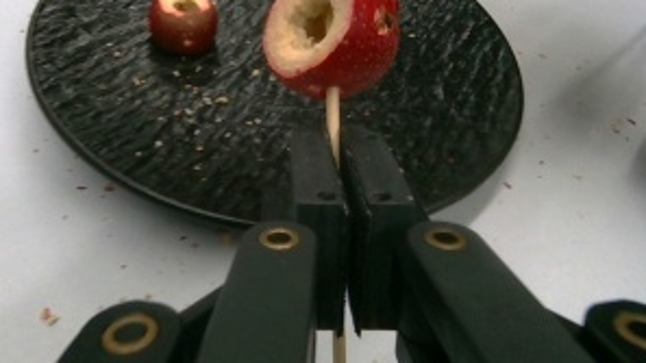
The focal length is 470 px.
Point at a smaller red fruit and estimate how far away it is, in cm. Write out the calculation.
Pixel: (183, 18)
Edge pixels: (148, 21), (216, 21)
Span in pixels = 216 - 148 = 68 px
Physical span ≈ 2.8 cm
Distance = focal length * physical span / span in pixels = 470 * 2.8 / 68 = 19.4 cm
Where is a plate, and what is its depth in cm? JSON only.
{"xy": [429, 94], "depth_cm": 20.4}
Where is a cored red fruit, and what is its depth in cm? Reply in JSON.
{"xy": [333, 29], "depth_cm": 8.7}
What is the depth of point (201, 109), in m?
0.18
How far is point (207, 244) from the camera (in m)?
0.16
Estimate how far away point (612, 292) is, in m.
0.16
